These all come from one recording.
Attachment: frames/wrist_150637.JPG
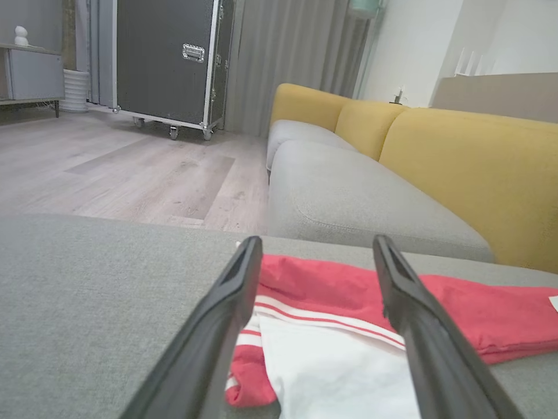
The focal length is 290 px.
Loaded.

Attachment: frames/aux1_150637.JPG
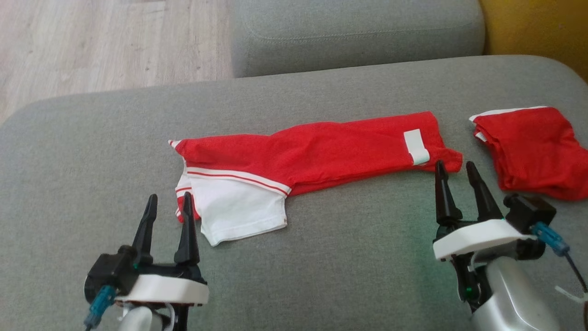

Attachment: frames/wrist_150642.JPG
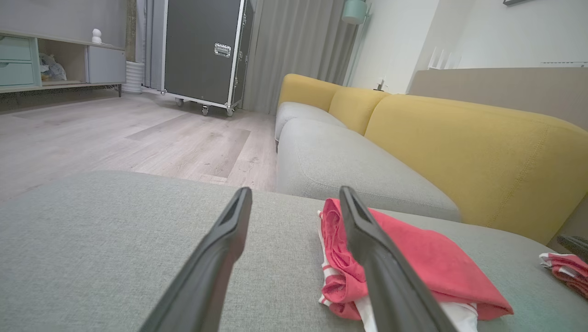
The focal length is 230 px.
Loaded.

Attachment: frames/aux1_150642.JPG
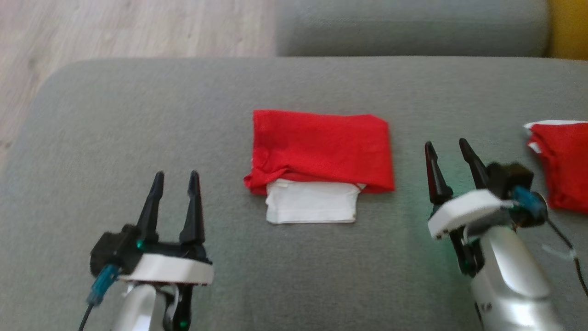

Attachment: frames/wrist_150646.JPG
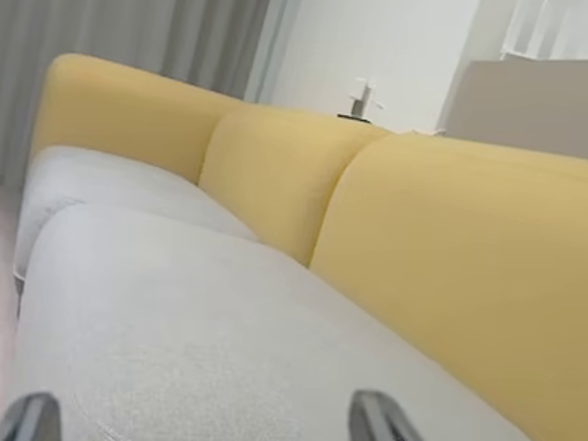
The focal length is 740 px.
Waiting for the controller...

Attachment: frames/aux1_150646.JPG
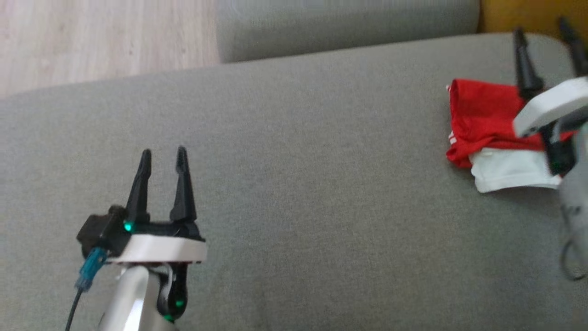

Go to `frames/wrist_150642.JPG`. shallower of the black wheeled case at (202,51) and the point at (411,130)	the point at (411,130)
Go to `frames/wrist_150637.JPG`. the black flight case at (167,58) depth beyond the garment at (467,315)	2.0 m
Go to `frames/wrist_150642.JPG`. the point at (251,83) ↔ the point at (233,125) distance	1.3 m
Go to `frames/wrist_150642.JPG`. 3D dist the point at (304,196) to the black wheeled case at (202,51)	2.3 m
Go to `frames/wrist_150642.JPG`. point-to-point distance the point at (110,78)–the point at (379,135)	2.6 m
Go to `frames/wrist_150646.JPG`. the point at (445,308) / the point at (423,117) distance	1.0 m
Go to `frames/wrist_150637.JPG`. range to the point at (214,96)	2.6 m
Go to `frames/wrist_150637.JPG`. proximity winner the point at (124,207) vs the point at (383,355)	the point at (383,355)
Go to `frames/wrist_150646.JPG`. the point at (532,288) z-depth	1.0 m
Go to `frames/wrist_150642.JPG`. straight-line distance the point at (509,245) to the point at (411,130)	0.8 m
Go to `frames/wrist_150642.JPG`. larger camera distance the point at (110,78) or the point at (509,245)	the point at (110,78)
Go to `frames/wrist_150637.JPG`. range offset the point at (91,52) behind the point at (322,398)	3.1 m
